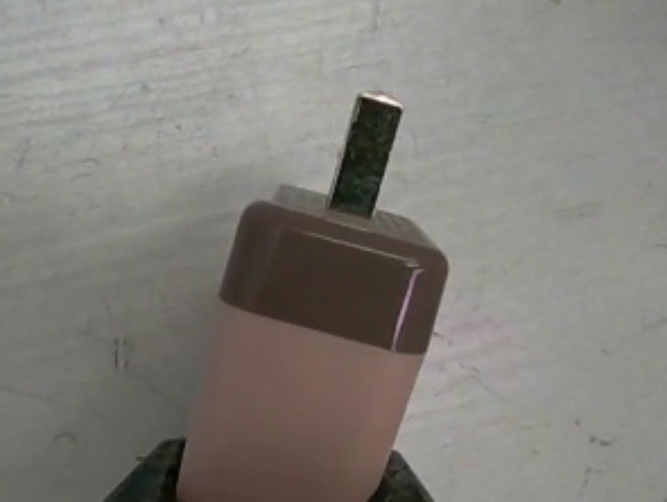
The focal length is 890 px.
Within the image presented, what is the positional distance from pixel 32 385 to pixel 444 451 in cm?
8.8

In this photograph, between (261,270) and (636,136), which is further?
(636,136)

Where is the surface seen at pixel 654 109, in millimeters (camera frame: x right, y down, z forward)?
(71, -31, 203)

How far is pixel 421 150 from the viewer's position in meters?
0.186

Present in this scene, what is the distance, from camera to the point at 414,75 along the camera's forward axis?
185 mm

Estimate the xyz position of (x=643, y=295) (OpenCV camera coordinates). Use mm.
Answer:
(71, 10, 206)

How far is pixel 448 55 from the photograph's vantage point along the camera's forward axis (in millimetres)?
187

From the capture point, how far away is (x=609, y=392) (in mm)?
205

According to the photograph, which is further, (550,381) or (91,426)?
(550,381)

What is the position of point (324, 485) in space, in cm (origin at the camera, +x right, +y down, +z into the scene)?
(-0.1, 3.0, 11.2)

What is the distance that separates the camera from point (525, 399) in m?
0.198

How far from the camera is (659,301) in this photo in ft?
0.681

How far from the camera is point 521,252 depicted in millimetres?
195

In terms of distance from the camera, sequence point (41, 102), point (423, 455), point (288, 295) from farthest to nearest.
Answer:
1. point (423, 455)
2. point (41, 102)
3. point (288, 295)

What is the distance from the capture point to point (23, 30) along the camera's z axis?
0.529 ft

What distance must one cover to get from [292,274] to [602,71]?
0.386 feet

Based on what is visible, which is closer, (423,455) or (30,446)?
(30,446)

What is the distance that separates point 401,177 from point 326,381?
0.273 ft

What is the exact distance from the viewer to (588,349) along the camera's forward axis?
0.202 metres

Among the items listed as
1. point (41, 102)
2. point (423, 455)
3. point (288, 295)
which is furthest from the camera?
point (423, 455)

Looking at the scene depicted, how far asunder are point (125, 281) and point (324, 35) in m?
0.061

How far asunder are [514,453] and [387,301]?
0.340 ft
